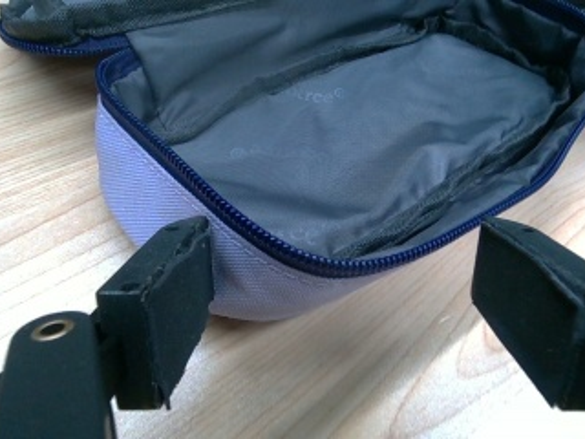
Query: Tell me by how much the point at (253,187) is farther from the camera than the point at (231,421). Reply in plain English.
Result: Compared with the point at (231,421), the point at (253,187) is farther from the lens by 40 mm.
